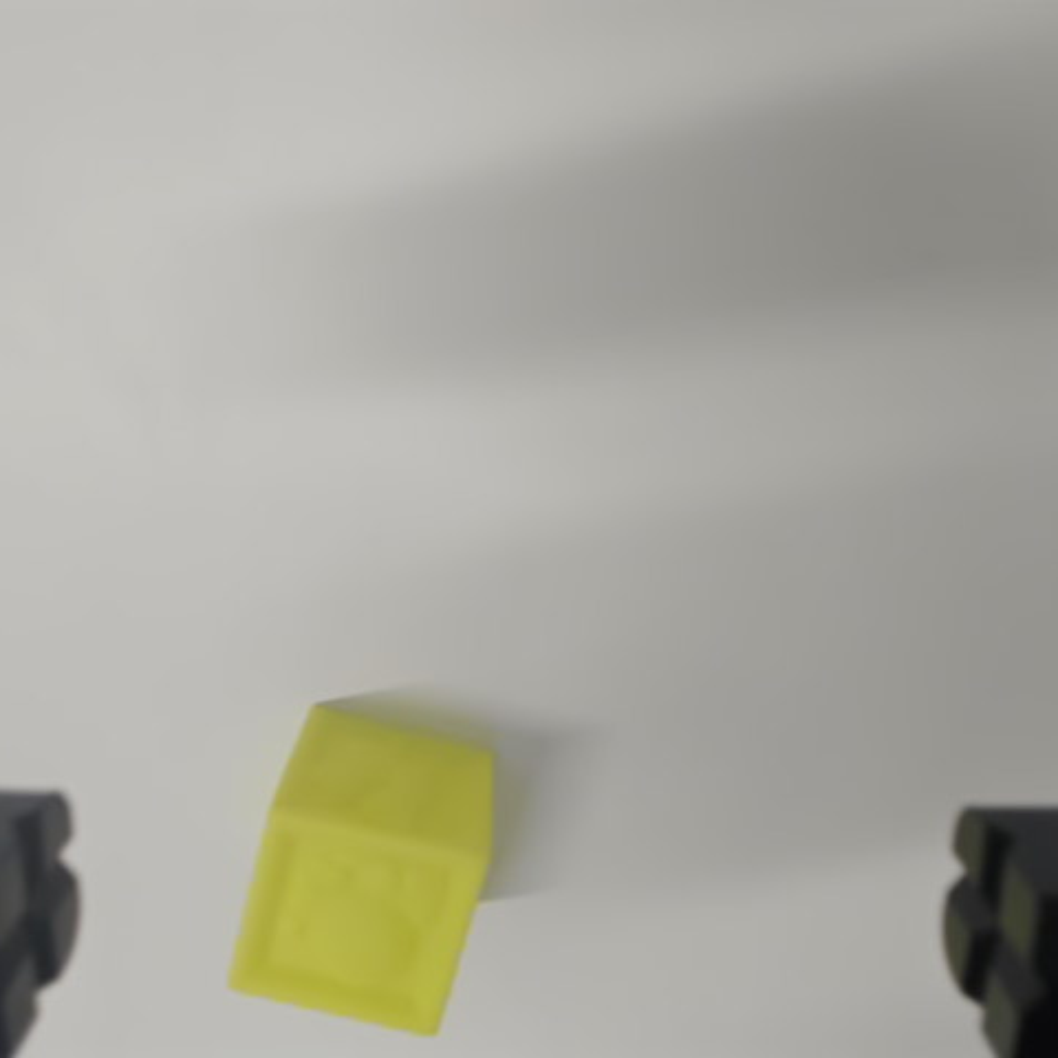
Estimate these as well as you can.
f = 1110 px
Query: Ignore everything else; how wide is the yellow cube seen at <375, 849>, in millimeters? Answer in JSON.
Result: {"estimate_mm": 54}
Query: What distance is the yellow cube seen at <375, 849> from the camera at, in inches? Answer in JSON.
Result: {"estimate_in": 10.7}
